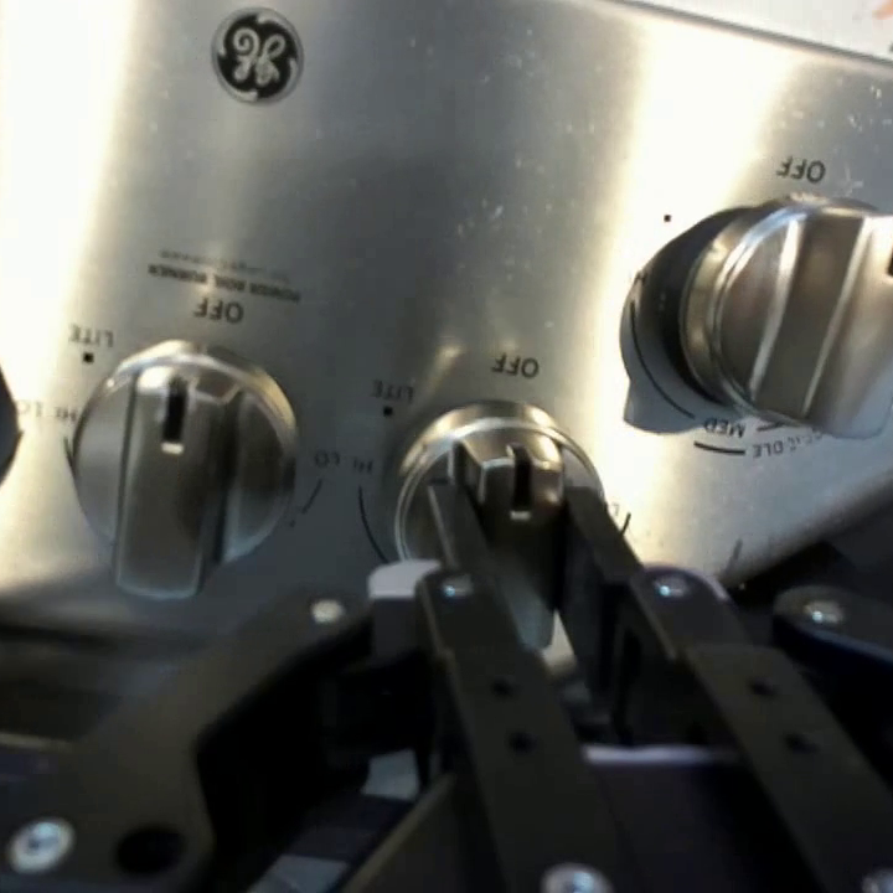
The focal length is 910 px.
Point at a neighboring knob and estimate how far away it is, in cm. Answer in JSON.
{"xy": [808, 295], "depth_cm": 15.7}
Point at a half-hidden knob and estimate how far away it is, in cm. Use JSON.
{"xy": [499, 450], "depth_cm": 16.5}
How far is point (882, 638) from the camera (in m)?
0.11
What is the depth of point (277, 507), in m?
0.17
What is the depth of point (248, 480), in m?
0.17
